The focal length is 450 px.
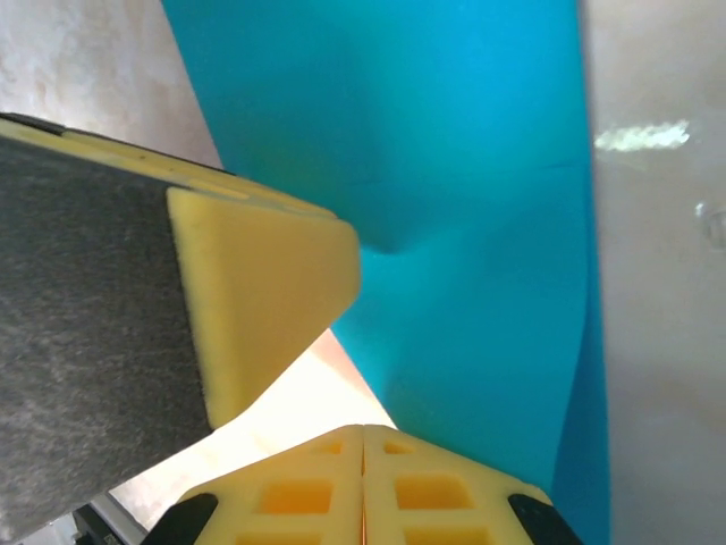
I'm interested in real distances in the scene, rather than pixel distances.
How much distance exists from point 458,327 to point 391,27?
6.0cm

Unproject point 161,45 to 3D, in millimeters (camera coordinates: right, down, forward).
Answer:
(-61, -70, 134)

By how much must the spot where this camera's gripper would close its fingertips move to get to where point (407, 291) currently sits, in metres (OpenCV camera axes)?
(0.009, -0.032, 0.005)

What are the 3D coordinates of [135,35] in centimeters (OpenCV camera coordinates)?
(-7.3, -7.8, 14.2)

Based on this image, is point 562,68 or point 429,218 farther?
point 429,218

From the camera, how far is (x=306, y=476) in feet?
0.229

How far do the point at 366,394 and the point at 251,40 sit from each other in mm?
93

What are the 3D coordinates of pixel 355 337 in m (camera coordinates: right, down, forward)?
(-0.002, 0.015, 0.113)

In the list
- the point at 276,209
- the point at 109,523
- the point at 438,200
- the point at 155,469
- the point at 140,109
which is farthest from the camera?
the point at 109,523

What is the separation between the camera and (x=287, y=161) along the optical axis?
0.367 ft

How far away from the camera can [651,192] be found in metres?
0.064

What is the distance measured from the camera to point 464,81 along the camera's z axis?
0.077m

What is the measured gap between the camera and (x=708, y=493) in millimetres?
70

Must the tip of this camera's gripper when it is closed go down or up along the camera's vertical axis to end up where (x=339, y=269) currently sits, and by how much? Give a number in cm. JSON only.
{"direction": "up", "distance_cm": 3.7}

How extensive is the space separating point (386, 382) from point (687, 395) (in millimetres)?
61

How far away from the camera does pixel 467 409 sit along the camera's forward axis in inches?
3.77

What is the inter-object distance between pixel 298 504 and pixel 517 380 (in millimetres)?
46

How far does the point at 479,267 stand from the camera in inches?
3.35

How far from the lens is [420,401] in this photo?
0.342 feet

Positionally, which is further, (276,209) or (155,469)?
(155,469)

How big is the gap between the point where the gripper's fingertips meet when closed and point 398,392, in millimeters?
18

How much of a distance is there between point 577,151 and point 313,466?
6.5 cm

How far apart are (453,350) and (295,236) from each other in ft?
0.145

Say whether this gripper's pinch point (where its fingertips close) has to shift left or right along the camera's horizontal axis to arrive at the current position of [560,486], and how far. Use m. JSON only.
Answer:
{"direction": "right", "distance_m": 0.038}

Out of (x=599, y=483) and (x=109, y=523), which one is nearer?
(x=599, y=483)

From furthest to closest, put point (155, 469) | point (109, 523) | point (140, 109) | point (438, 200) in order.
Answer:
point (109, 523) > point (155, 469) > point (140, 109) > point (438, 200)

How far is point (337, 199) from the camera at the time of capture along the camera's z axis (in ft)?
0.342
